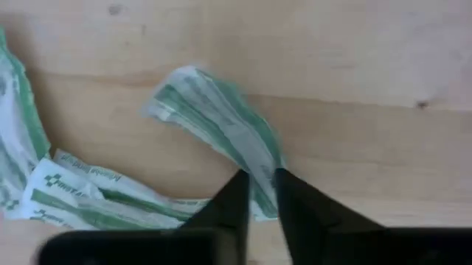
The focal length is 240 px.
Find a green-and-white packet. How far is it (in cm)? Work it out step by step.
Position in the image: (197, 101)
Edge pixels: (168, 77), (272, 178)
Size in pixels = √((272 - 168)² + (178 - 77)²) = 145 px
Actual size ≈ 6.0 cm
Depth = focal length · actual size / size in pixels = 240 · 6.0 / 145 = 9.9 cm
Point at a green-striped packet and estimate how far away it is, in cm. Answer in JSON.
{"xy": [25, 146], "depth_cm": 9.5}
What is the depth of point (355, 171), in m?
0.112
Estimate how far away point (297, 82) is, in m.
0.095
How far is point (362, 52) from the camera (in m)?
0.090
